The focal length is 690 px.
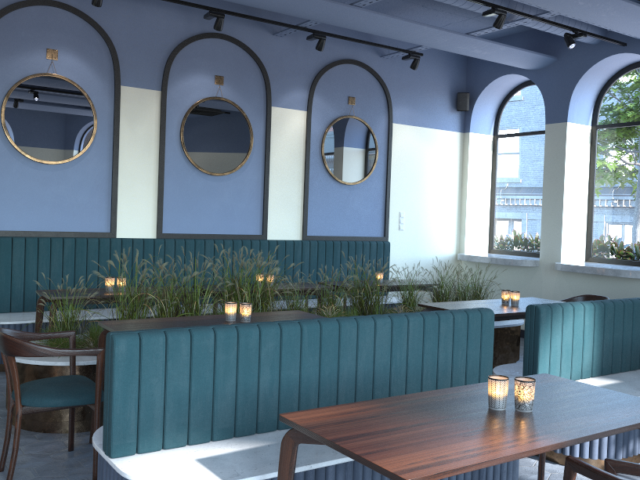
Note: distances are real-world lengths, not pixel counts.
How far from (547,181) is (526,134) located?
1.12 m

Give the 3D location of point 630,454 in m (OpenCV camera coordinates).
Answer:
(1.86, 1.29, 4.12)

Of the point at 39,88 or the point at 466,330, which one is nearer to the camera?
the point at 466,330

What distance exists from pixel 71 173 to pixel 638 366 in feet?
17.3

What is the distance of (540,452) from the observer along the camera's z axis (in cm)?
218

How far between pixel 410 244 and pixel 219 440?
6.39 metres

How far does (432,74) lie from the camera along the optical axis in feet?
30.4

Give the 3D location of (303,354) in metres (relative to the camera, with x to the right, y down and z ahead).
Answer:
(-0.08, 0.54, 3.29)

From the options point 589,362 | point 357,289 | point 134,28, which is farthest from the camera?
point 134,28

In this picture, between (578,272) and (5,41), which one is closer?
(5,41)

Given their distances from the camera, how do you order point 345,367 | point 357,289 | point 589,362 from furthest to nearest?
point 357,289, point 589,362, point 345,367

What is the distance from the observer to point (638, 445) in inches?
164

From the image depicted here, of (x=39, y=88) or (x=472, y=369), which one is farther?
(x=39, y=88)

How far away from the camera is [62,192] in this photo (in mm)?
6765

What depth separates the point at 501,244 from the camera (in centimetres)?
969

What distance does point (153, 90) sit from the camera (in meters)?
7.20

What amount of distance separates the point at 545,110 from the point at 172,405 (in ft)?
22.6

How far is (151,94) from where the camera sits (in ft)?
23.6

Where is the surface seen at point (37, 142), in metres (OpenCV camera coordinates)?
(-2.65, -0.91, 6.60)

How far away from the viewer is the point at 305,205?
8.25 meters

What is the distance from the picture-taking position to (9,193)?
21.4 feet

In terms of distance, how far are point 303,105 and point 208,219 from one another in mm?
1800

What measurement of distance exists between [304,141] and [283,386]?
5.31m
